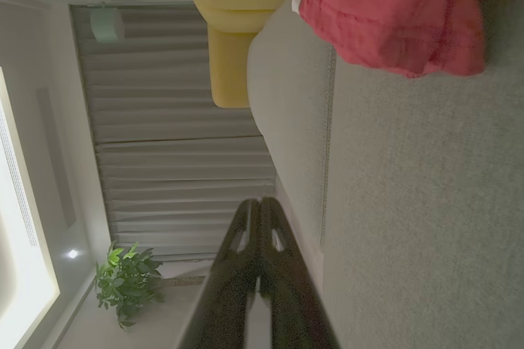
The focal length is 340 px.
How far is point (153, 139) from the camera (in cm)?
381.8
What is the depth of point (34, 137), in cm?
313.5
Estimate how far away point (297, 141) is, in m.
0.703
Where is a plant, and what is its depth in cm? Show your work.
Position in the image: (128, 275)
Opposite edges: (127, 252), (132, 325)
Size in pixels = √((132 − 127)² + (325 − 252)²) = 73 px
Actual size ≈ 73.9 cm
Distance from the camera = focal length × actual size / size in pixels = 340 × 73.9 / 73 = 344.2 cm
